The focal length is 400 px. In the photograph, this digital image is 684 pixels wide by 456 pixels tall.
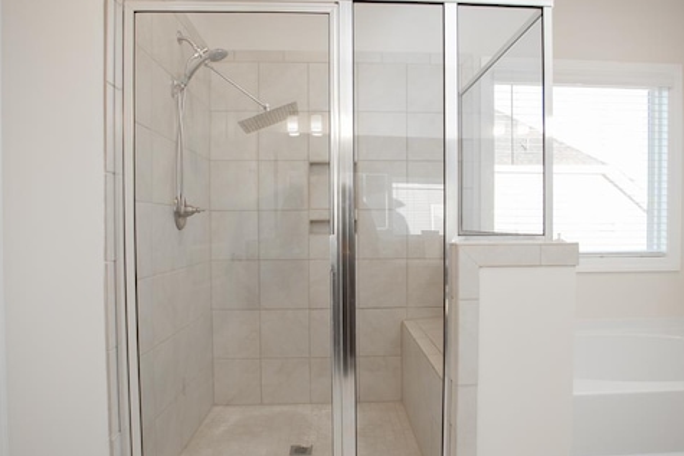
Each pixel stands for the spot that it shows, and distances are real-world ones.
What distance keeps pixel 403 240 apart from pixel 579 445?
1.17 m

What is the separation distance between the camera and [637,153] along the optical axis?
8.29ft

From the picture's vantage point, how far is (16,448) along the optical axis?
0.99m

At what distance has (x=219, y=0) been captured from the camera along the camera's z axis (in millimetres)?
1438

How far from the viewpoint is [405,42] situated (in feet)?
4.67

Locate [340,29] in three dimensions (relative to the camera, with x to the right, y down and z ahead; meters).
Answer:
(0.00, -0.69, 1.41)

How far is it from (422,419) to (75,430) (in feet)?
3.63

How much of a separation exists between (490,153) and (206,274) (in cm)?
114

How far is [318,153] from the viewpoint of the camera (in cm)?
144

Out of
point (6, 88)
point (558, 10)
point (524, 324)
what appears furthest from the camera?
point (558, 10)

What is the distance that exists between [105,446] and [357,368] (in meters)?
0.87

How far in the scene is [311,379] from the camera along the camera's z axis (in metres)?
1.47

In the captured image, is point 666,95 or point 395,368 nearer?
point 395,368

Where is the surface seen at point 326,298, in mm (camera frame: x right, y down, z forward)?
(-54, 255, 1443)

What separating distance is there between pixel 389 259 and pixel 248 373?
693mm

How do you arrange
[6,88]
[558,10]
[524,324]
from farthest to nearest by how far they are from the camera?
[558,10] > [524,324] > [6,88]

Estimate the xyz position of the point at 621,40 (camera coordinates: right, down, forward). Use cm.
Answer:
(176, -117, 248)

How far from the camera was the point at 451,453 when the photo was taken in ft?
4.55

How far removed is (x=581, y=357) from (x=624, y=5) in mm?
2220

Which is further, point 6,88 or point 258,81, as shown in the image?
point 258,81

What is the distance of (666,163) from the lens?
2.51 m

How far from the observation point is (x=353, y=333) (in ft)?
4.72
